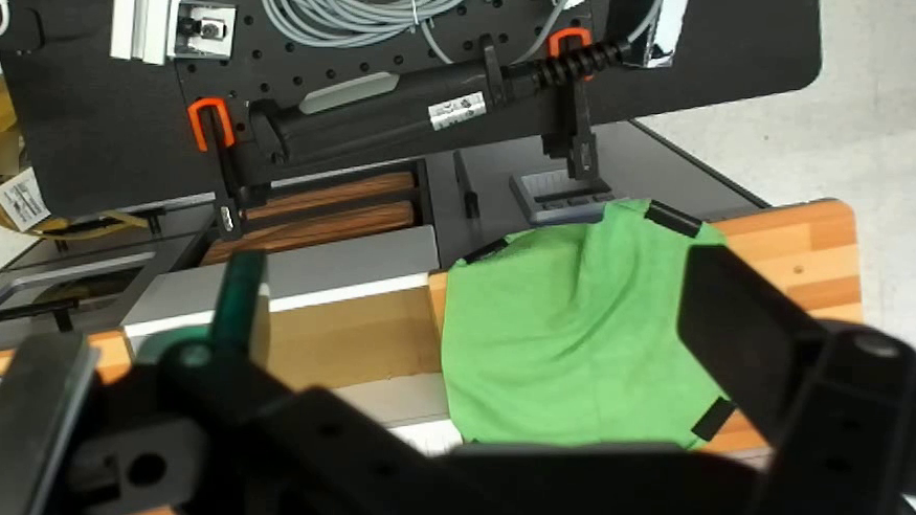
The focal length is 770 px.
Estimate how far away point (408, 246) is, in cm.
89.1
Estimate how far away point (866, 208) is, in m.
1.291
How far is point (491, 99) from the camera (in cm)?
65.8
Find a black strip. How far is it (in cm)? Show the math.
Location: (664, 215)
Edge pixels: (648, 208), (699, 231)
Size in the image = √((699 - 648)² + (231 - 208)²) = 56 px
Actual size ≈ 5.1 cm
Depth = focal length · actual size / size in the image = 770 · 5.1 / 56 = 70.1 cm
